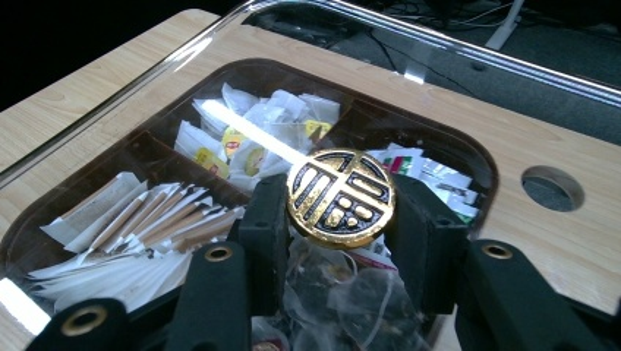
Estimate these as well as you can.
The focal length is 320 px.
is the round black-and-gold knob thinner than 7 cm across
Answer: yes
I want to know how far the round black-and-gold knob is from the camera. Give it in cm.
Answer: 9.3 cm
